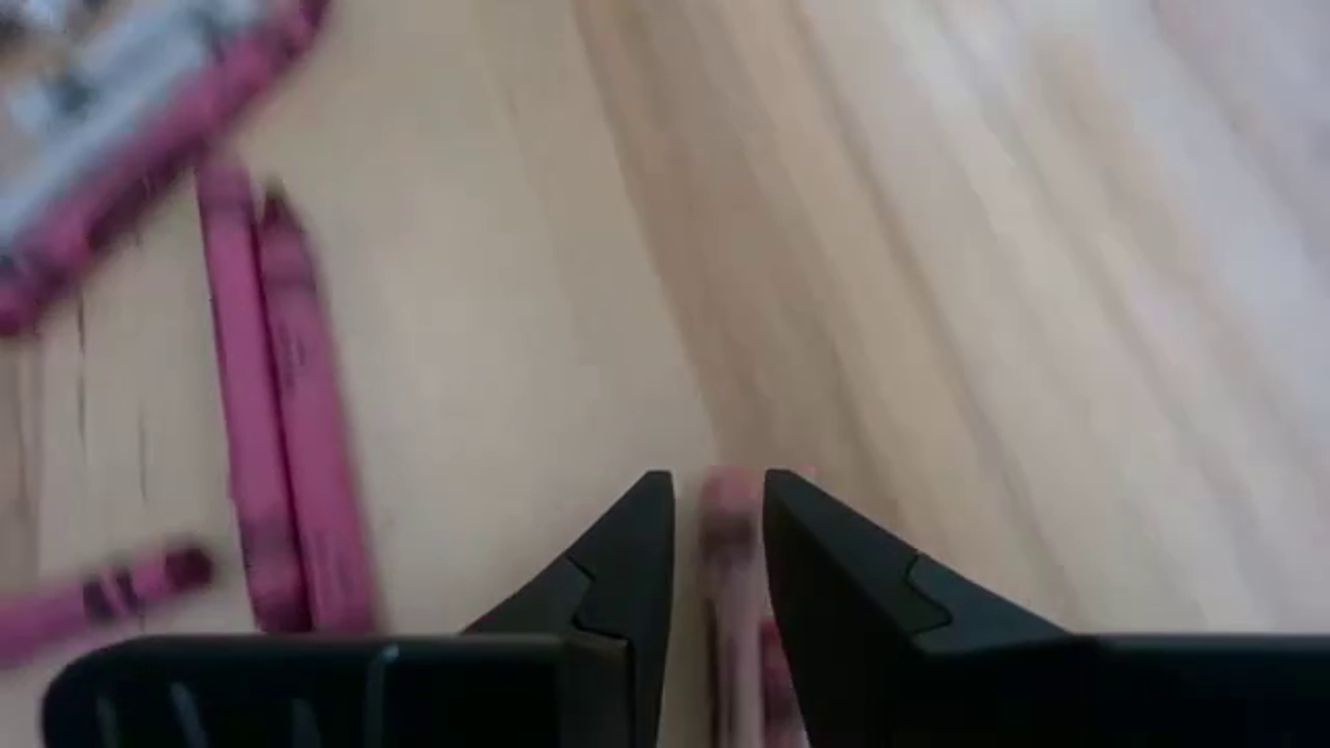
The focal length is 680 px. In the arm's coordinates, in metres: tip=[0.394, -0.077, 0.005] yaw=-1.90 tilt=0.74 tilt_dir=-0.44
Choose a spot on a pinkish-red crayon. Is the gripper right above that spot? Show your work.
Pinkish-red crayon: pixel (728, 520)
Where the gripper would land: (717, 504)
Error right in the picture: about 0.002 m
Error up in the picture: about -0.003 m
Picture right, in the arm's axes = (cos(yaw), sin(yaw)) = (cos(-1.90), sin(-1.90)) = (-0.323, -0.946)
Picture up, in the arm's axes = (-sin(yaw), cos(yaw)) = (0.946, -0.323)
Move = error right * picture right + error up * picture up = 0.002 * (-0.323, -0.946) + (-0.003) * (0.946, -0.323) = (-0.003, -0.001) m
New position = tip + move = (0.394, -0.077) + (-0.003, -0.001) = (0.391, -0.078) m
Length of the move = sqrt((-0.003)^2 + (-0.001)^2) = 0.003 m
Lined up (within 0.02 m)? 0.003 < 0.02, so yes
